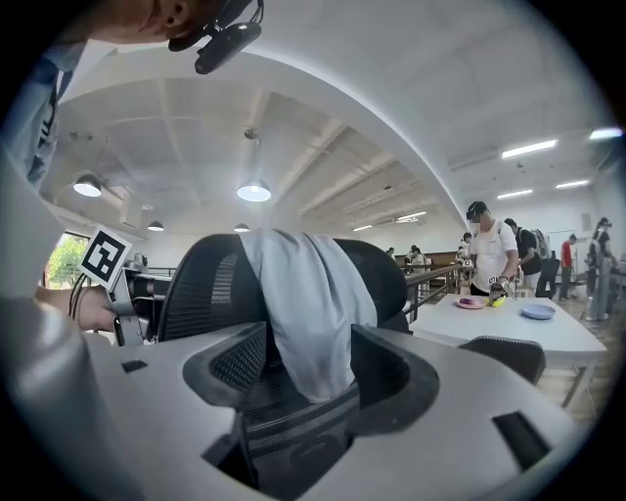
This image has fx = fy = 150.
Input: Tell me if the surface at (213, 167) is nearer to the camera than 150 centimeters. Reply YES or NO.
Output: NO
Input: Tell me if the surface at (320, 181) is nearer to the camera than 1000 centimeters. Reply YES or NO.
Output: YES
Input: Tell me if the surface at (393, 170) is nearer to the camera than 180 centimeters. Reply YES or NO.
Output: NO
